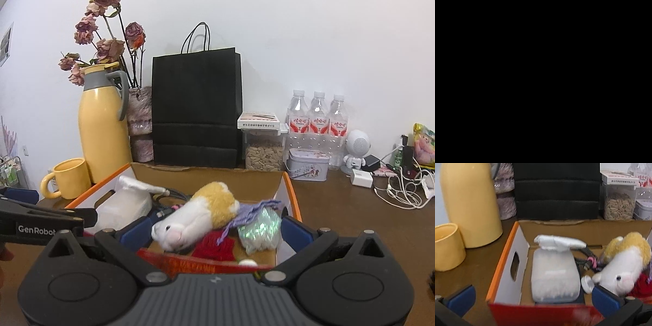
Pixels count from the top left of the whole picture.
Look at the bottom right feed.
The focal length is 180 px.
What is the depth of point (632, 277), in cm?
22.9
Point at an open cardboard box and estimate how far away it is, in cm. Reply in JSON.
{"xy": [501, 263], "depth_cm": 25.6}
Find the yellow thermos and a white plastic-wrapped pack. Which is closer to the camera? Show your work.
Yellow thermos: pixel (469, 191), depth ≈ 37.8 cm
White plastic-wrapped pack: pixel (554, 273), depth ≈ 23.4 cm
Compare the depths: 23.4 < 37.8
Answer: white plastic-wrapped pack
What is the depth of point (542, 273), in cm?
23.7
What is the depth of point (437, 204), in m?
0.71
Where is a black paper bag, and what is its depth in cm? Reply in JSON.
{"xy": [555, 166], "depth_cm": 47.8}
